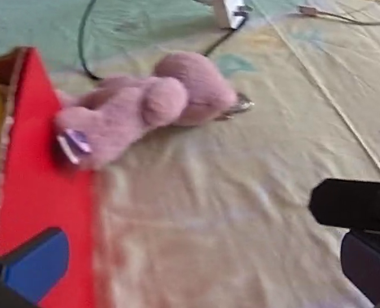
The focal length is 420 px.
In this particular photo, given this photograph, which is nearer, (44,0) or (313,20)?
(313,20)

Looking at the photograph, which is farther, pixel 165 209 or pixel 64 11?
pixel 64 11

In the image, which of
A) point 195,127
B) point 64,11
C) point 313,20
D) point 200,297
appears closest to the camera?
point 200,297

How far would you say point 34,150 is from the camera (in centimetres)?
22.4

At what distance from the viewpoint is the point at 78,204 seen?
286 millimetres

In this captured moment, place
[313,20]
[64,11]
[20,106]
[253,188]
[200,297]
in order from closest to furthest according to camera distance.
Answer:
[20,106]
[200,297]
[253,188]
[313,20]
[64,11]

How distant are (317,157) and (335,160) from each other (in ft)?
0.046

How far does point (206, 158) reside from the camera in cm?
32.9

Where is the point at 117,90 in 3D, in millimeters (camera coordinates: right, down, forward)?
(-51, -44, 289)

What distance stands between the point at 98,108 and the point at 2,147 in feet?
0.318

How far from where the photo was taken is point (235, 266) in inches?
10.55

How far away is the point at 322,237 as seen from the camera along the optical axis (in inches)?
10.58

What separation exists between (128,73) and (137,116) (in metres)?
0.151

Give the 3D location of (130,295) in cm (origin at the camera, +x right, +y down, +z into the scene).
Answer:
(-4.0, 9.4, 26.6)

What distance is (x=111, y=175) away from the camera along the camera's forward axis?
33.4 centimetres

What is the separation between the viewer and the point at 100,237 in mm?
299

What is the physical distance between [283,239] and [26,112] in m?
0.180

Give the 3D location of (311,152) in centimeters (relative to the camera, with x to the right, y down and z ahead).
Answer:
(9.3, -0.1, 31.5)

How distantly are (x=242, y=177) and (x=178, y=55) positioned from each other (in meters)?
0.106

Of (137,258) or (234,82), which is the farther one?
(234,82)

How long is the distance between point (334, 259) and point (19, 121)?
208 millimetres

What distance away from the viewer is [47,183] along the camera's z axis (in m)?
0.234

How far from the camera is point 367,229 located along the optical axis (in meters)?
0.130
